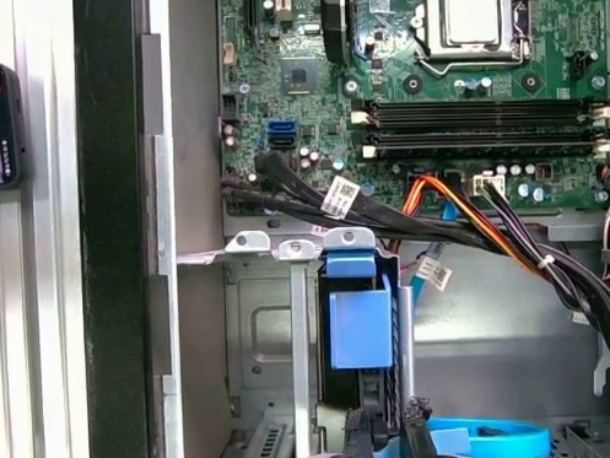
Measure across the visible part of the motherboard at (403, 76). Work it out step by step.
Real span ≈ 24.3 cm
Edges: (222, 76), (606, 76)
Span in pixels = 606 − 222 = 384 px
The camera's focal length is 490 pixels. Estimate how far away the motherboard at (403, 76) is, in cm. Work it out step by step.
Distance = focal length × real span ÷ span in pixels = 490 × 24.3 ÷ 384 = 31.0 cm
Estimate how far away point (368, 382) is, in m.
0.17
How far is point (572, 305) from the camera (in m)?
0.26
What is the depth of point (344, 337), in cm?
16.4
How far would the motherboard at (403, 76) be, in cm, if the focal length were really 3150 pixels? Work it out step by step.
Distance = focal length × real span ÷ span in pixels = 3150 × 24.3 ÷ 384 = 199.3 cm
